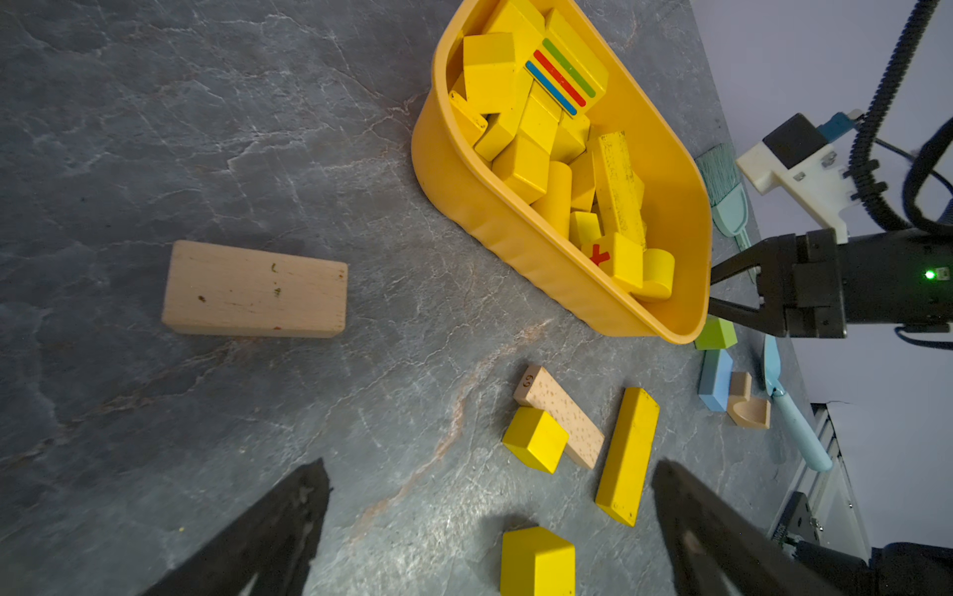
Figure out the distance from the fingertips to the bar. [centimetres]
19.7

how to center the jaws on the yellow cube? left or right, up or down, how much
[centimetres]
right: 3.0, then down: 10.9

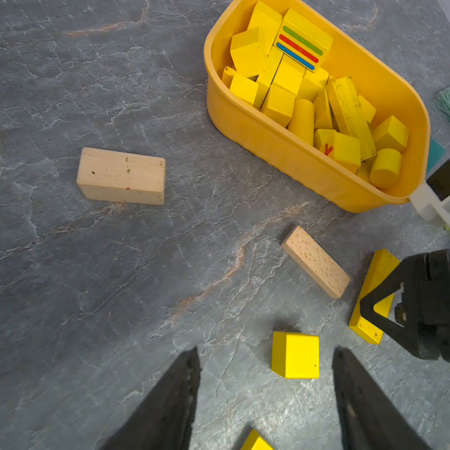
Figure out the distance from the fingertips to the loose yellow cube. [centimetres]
12.0

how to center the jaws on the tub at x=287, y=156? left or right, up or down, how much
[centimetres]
right: 2.6, then up: 3.0

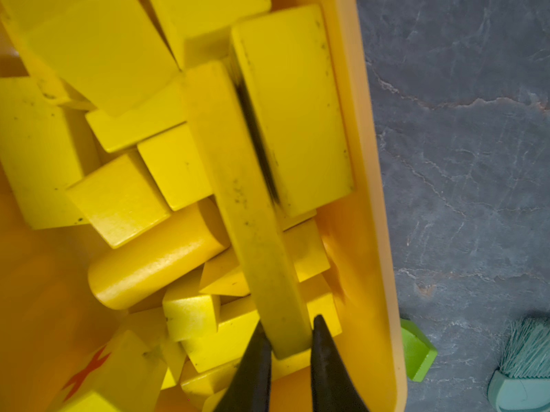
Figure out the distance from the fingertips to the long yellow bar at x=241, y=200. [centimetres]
5.9

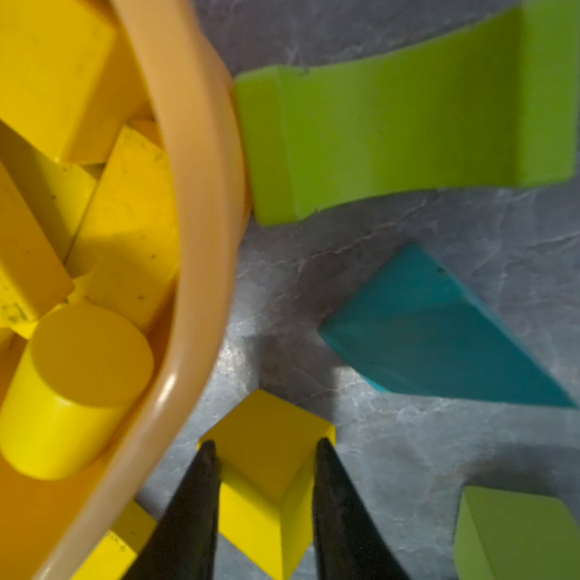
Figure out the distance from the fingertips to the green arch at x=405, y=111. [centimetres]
9.0

